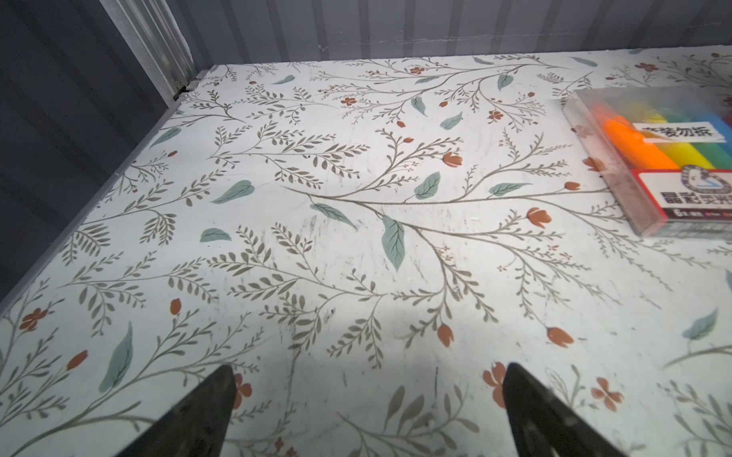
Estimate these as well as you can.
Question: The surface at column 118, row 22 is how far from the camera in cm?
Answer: approx. 31.5 cm

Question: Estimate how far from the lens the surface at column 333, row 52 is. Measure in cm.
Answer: approx. 37.1 cm

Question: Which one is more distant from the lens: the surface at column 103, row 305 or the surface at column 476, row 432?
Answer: the surface at column 103, row 305

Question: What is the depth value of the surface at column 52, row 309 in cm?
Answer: approx. 16.6 cm

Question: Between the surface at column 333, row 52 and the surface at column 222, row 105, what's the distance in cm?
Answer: approx. 16.9 cm

